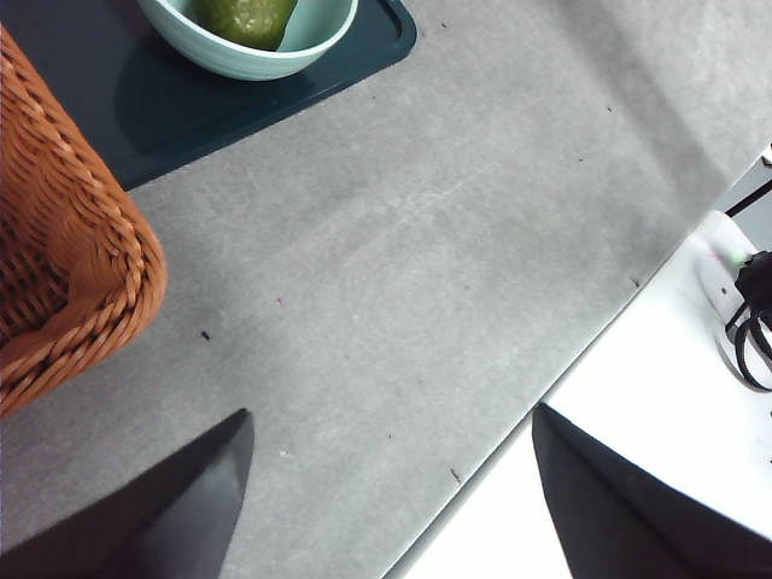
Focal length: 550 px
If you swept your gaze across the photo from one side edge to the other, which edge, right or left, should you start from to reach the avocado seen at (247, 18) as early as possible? Left.
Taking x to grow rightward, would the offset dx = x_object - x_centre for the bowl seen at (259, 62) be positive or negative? Negative.
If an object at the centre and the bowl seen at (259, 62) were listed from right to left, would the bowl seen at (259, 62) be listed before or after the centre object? After.
